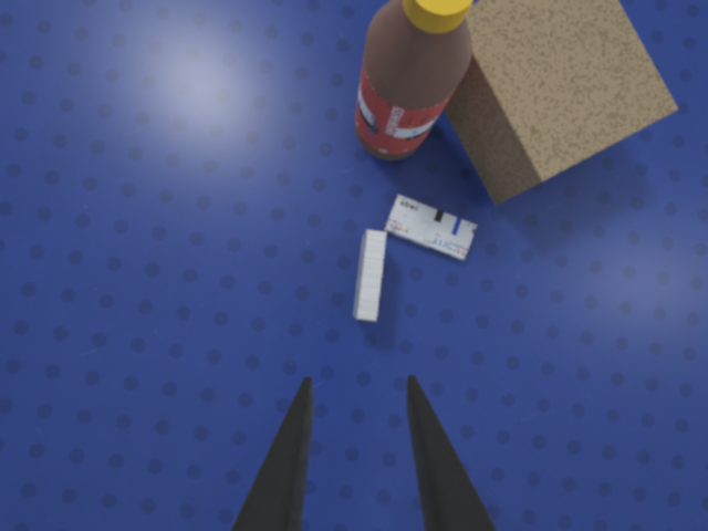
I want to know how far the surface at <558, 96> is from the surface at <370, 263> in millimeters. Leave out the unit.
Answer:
157
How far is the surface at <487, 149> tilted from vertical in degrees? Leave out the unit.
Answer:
0
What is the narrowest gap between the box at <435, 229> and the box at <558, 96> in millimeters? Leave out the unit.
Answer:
25
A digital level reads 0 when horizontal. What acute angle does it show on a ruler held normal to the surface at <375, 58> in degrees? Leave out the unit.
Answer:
25
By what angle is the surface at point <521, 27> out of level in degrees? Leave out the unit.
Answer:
0
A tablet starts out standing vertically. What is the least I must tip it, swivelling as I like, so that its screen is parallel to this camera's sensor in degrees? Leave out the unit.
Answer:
85
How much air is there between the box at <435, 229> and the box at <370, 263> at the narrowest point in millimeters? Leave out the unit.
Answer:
7
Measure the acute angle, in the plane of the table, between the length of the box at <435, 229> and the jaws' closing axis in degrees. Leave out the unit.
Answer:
22
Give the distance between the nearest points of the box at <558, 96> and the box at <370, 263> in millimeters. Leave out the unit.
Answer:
94
